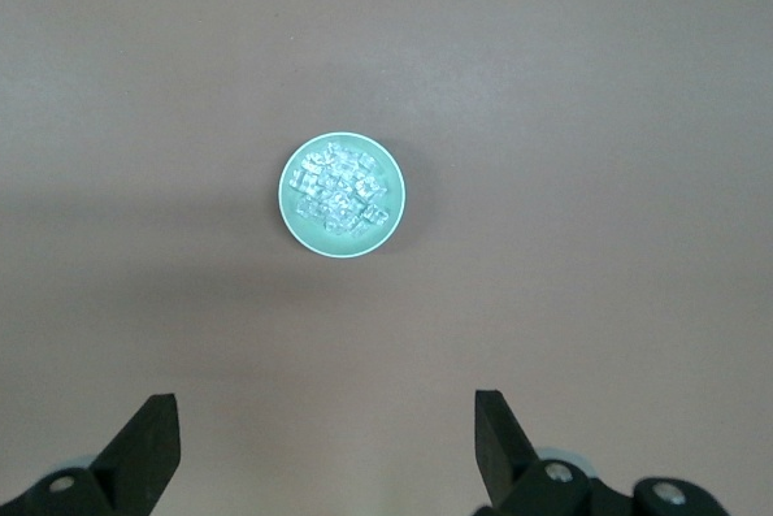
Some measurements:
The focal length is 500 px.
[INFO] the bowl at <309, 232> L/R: Left.
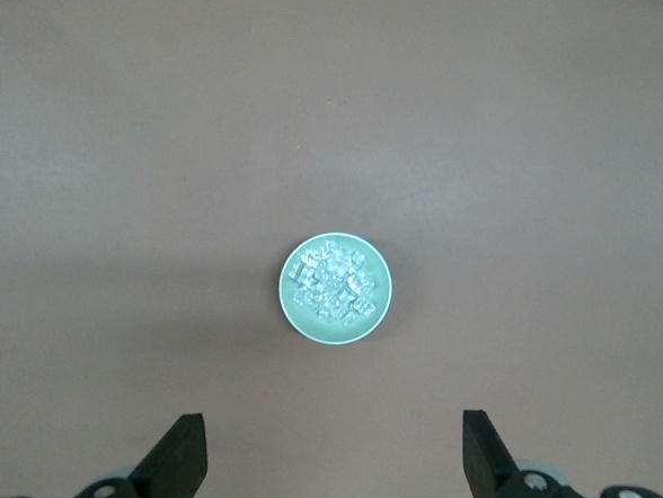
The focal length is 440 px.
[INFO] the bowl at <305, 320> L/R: Left.
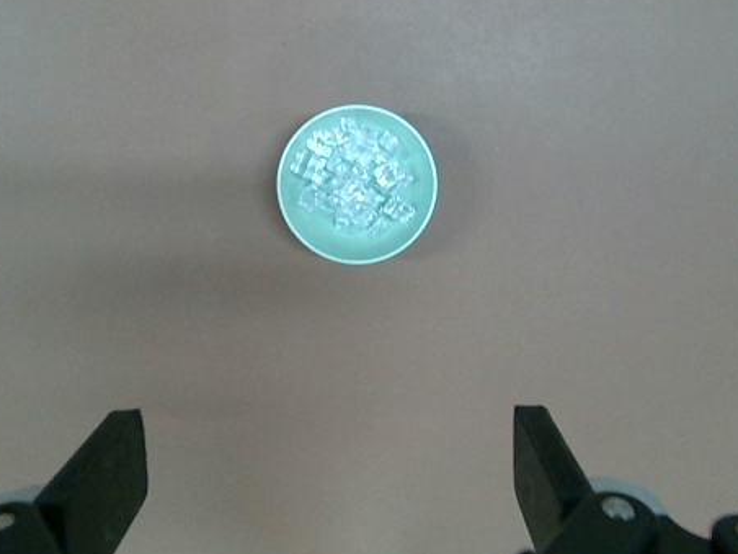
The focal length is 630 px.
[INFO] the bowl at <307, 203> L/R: Left.
